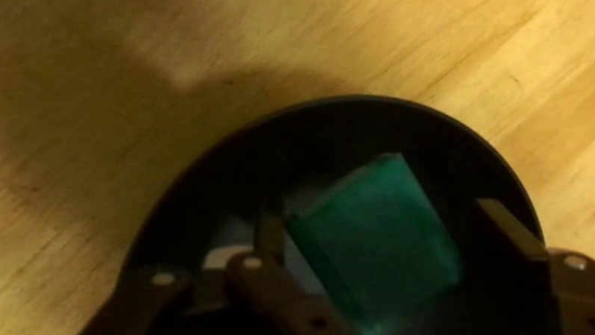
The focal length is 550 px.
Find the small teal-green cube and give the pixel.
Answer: (382,240)
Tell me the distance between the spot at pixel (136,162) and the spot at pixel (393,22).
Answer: 13.2 centimeters.
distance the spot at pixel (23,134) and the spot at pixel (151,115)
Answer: 5.1 centimeters.
